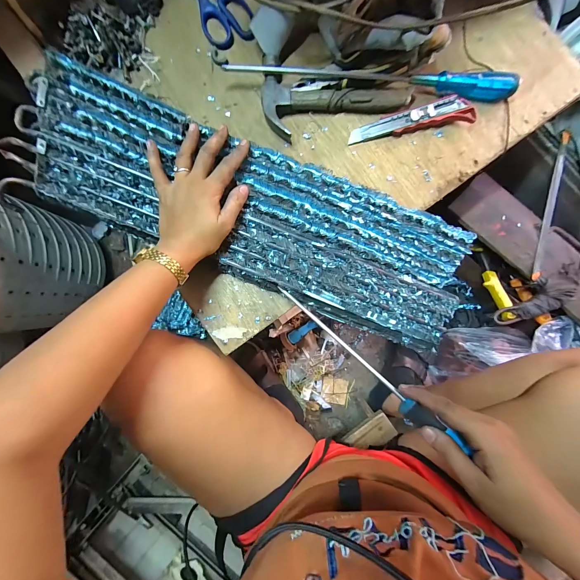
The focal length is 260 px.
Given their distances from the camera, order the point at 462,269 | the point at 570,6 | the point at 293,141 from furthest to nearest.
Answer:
the point at 462,269 > the point at 570,6 > the point at 293,141

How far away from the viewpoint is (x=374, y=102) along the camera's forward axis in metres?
0.346

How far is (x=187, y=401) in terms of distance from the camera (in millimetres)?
304

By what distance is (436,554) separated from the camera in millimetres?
181

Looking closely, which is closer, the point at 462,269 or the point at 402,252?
the point at 402,252

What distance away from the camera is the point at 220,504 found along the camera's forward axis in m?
0.340

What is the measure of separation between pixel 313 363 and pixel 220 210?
1.500 feet

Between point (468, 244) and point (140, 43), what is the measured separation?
0.538 metres

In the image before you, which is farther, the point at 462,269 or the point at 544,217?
the point at 462,269

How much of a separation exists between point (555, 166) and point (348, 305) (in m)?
0.511

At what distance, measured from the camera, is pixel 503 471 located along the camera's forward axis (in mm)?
214

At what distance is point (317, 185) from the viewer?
0.323m

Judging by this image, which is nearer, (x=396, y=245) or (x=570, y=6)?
(x=396, y=245)

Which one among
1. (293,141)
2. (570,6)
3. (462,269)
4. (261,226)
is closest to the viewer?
(261,226)

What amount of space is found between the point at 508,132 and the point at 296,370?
0.601m

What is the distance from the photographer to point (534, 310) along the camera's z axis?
493 mm

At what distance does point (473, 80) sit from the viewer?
1.099 feet

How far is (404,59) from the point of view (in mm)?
335

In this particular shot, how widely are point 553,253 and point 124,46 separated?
31.44 inches

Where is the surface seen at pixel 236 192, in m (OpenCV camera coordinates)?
(-0.065, -0.118, 0.308)

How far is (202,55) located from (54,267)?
1.546ft

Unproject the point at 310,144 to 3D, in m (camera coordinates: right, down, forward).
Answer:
(0.029, -0.206, 0.364)

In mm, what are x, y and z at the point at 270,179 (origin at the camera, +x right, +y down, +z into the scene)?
(-25, -140, 326)
